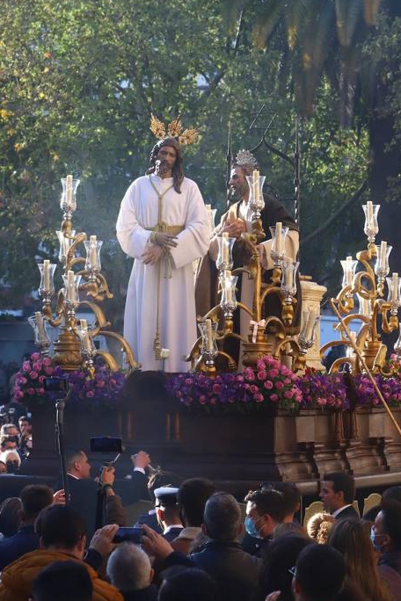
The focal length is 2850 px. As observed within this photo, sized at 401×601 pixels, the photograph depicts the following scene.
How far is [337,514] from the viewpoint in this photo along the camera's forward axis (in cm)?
1609

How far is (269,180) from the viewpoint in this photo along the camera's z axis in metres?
58.2

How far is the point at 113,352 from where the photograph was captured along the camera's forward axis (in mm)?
53078

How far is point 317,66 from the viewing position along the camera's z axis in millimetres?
51472

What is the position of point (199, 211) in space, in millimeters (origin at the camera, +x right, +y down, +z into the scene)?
(-12, -825, 26367)

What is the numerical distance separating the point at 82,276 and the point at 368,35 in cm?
2673

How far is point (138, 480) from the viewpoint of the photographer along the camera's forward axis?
72.8 ft

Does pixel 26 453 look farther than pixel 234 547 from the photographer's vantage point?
Yes

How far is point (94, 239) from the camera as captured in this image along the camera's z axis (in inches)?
1011

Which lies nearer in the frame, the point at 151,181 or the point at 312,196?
the point at 151,181

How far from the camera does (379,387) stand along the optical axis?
29113 mm

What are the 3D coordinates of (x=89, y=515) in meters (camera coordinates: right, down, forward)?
(-0.75, 1.44, 19.12)

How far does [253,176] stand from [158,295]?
1.71 metres

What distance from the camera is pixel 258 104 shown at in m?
56.2

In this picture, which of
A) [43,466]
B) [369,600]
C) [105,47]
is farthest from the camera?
[105,47]

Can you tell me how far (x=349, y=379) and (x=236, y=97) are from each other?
29.4 meters

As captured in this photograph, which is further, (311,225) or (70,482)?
(311,225)

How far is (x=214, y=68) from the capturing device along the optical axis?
194ft

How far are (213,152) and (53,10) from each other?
13.8 feet

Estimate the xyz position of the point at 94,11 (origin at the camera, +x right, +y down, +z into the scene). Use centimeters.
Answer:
(-206, -563, 5553)

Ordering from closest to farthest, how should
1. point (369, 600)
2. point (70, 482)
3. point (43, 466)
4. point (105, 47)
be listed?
1. point (369, 600)
2. point (70, 482)
3. point (43, 466)
4. point (105, 47)

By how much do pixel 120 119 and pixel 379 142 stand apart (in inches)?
213

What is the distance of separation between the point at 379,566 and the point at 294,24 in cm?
3826
